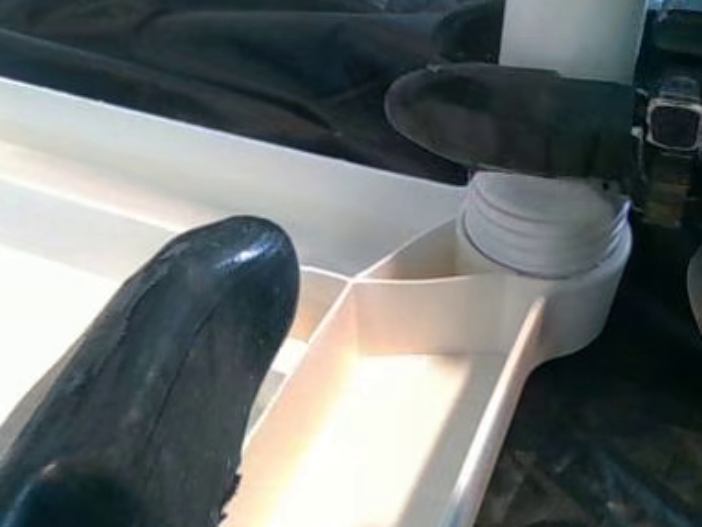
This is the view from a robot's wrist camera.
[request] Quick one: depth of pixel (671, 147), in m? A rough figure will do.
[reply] 0.15 metres
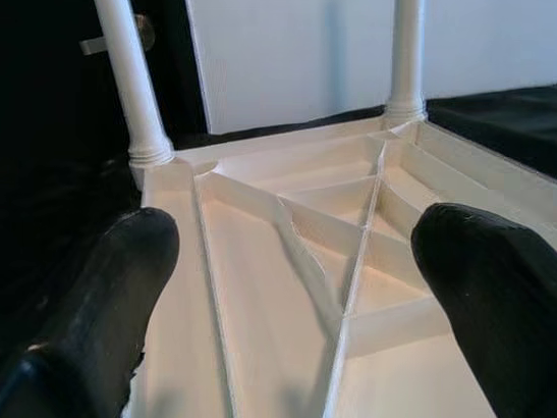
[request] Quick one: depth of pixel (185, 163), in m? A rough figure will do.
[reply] 0.45 metres
